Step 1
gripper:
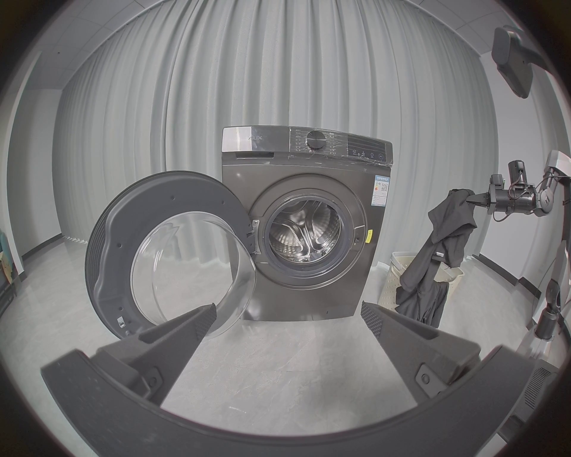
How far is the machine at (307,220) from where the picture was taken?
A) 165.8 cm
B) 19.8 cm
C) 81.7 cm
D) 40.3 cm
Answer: C
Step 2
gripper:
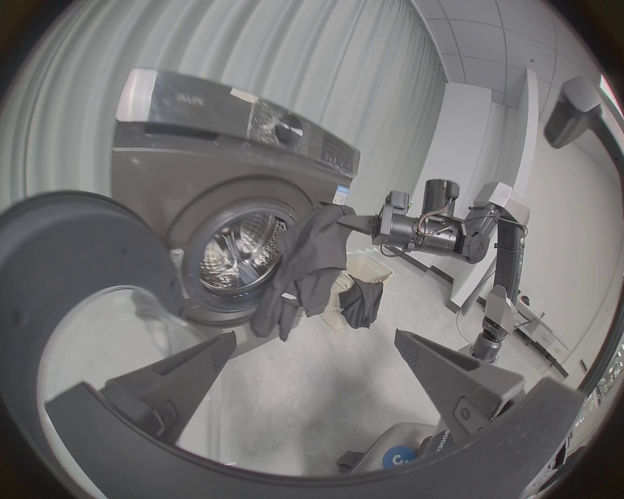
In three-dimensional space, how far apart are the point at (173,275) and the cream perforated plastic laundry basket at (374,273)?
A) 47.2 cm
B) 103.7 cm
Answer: B
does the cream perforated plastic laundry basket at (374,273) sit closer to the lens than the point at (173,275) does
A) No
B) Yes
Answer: A
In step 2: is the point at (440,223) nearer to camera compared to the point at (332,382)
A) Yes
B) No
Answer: A
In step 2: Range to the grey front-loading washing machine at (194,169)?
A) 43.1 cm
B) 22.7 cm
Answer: B
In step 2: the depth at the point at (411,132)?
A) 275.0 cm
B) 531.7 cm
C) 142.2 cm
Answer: C
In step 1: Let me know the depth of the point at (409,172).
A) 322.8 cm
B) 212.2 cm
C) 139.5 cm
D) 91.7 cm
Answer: D
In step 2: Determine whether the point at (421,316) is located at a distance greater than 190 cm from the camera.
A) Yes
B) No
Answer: B
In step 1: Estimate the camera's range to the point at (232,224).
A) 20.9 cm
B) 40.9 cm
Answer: B
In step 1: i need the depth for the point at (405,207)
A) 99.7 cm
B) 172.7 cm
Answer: A
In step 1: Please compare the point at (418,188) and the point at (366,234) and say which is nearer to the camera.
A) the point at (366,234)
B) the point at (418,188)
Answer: A
